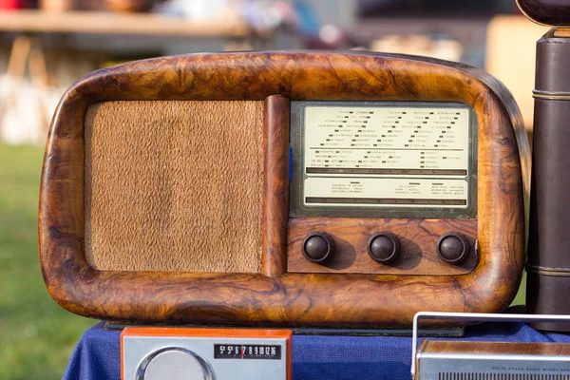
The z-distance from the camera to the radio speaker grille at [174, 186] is 1.7m.
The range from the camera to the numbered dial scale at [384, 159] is 1.7m.
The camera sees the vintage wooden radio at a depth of 1.7m.
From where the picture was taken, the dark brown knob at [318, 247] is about 1.6m away.
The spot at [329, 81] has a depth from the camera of 1.6m.
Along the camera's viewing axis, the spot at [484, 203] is 1.6m out.
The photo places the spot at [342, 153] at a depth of 1.7m.
